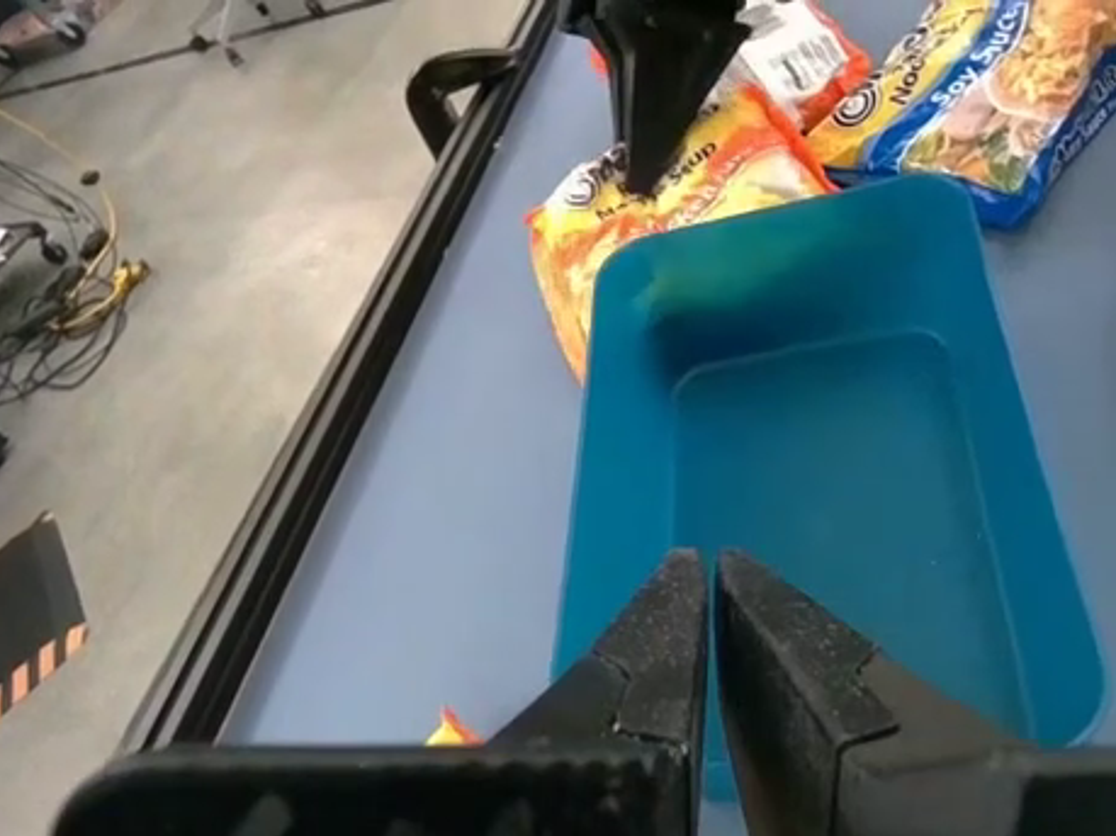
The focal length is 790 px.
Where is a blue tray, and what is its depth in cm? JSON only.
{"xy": [806, 424], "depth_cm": 29.8}
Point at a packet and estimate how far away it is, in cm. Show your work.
Location: (745, 168)
Edges: (545, 298), (785, 119)
Apparent span = √((785 - 545)² + (298 - 119)²) = 299 px
True span ≈ 13.4 cm
Depth = focal length · true span / apparent span = 790 · 13.4 / 299 = 35.4 cm
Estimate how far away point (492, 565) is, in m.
0.309
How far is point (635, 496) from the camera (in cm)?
26.4
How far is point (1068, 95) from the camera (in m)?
0.310
